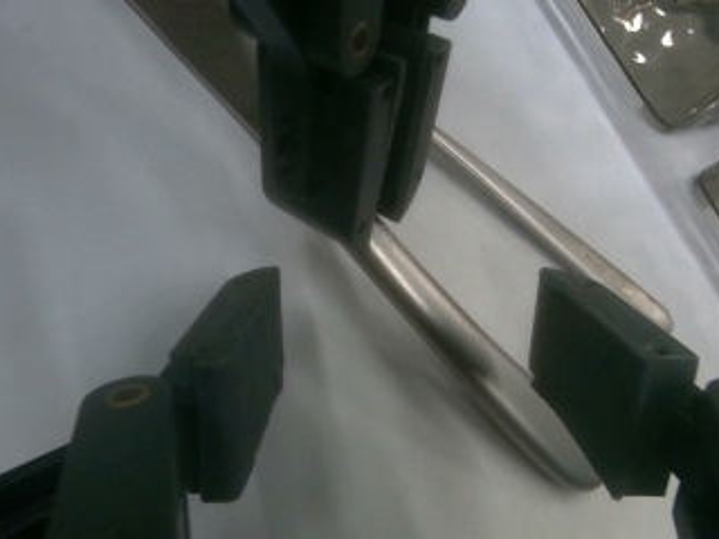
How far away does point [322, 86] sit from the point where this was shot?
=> 3.0 inches.
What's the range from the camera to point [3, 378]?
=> 3.8 inches.
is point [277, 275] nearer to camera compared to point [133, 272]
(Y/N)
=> Y.
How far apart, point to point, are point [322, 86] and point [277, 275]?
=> 1.3 inches.
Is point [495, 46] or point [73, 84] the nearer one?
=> Point [73, 84].
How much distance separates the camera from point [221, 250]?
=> 4.7 inches.
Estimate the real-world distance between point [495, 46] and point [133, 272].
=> 6.3 inches.
